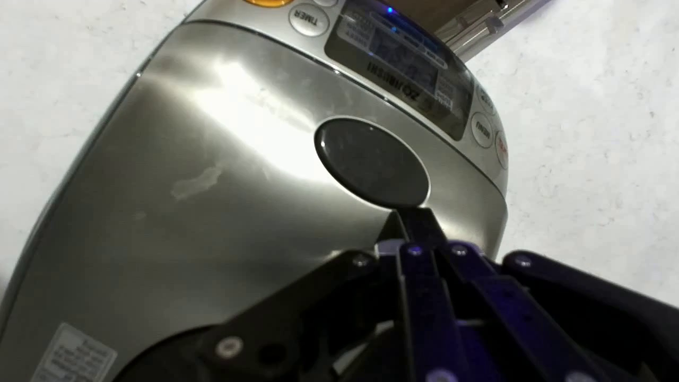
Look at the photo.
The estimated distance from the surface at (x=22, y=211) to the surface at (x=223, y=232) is 0.304 m.
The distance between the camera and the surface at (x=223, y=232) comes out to 0.159 m.
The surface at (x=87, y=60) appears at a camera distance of 0.330 m.
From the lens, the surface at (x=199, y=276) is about 0.156 m away.
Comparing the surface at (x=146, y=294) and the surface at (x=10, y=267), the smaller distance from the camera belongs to the surface at (x=146, y=294).
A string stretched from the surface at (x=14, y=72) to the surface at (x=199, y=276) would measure 0.290 m.
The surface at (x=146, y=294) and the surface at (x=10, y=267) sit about 0.307 m from each other.
